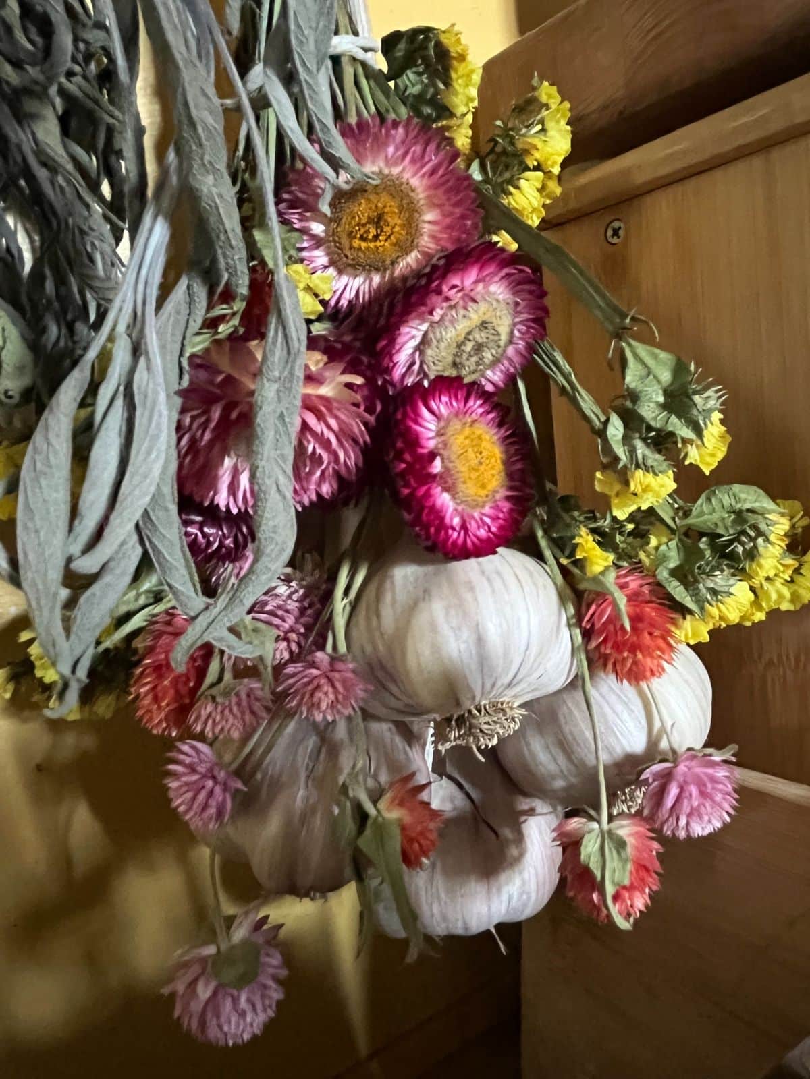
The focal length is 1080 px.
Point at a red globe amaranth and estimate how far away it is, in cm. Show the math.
Location: (162, 678)
Edge pixels: (162, 734), (172, 609)
Span in pixels = sqrt((172 - 162)^2 + (734 - 609)^2) = 125 px
Physical span: about 3.3 cm
Distance = focal length * physical span / span in pixels = 1080 * 3.3 / 125 = 28.5 cm
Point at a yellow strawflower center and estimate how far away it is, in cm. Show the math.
Location: (375, 224)
Edge pixels: (336, 260), (412, 188)
Span in pixels = sqrt((412 - 336)^2 + (260 - 188)^2) = 105 px
Physical span: about 2.7 cm
Distance = focal length * physical span / span in pixels = 1080 * 2.7 / 105 = 27.8 cm
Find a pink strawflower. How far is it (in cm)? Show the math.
Location: (383, 210)
Edge pixels: (307, 264), (458, 156)
Span in pixels = sqrt((458 - 307)^2 + (264 - 156)^2) = 186 px
Physical span: about 4.8 cm
Distance = focal length * physical span / span in pixels = 1080 * 4.8 / 186 = 27.9 cm
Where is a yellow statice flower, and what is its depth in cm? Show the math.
Location: (459, 90)
Edge pixels: (453, 24), (462, 156)
Span in pixels = sqrt((462 - 453)^2 + (156 - 24)^2) = 132 px
Physical span: about 4.0 cm
Distance = focal length * physical span / span in pixels = 1080 * 4.0 / 132 = 32.7 cm
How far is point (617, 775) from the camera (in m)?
0.308
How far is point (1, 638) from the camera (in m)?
0.351
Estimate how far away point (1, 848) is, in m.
0.361
